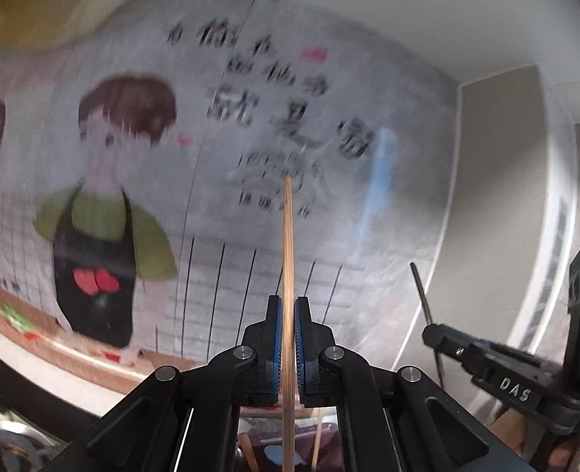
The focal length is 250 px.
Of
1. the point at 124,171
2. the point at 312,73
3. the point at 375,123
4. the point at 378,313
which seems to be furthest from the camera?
the point at 378,313

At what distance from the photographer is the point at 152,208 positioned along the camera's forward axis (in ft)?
0.925

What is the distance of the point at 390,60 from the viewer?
306 mm

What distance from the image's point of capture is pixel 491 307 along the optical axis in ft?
0.826

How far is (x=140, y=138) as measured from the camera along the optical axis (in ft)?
0.856

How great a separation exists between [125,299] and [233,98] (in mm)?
310

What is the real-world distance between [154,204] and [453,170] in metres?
0.472

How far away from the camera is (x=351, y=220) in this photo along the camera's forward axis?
1.110 feet

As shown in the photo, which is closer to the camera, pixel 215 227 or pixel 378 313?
pixel 215 227

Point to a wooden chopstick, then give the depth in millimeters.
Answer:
(287, 246), 145 millimeters

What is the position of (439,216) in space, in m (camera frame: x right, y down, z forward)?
(0.256, -0.033, 0.373)

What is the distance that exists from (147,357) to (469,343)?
41.2 cm

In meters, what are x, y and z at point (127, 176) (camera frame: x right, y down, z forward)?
(-0.208, -0.077, 0.267)

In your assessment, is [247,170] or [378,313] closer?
[247,170]

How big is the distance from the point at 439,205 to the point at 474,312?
186mm

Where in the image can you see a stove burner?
[13, 454]

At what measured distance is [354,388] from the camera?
0.061 meters

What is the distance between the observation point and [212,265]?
0.311 meters

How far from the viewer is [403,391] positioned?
5.7 cm

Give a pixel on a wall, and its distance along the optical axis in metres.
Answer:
(326, 144), 0.312 metres
